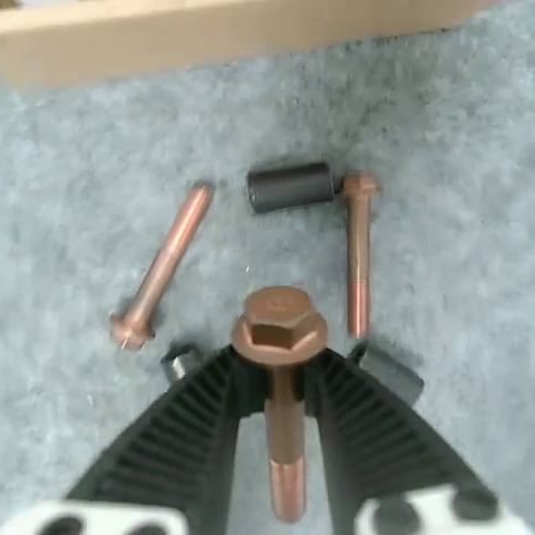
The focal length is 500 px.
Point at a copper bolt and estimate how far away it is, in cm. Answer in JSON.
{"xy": [133, 329], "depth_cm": 19.9}
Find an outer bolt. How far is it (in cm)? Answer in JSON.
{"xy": [281, 331], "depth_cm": 11.2}
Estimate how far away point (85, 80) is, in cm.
17.3
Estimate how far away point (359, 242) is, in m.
0.202
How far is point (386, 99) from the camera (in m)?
0.187
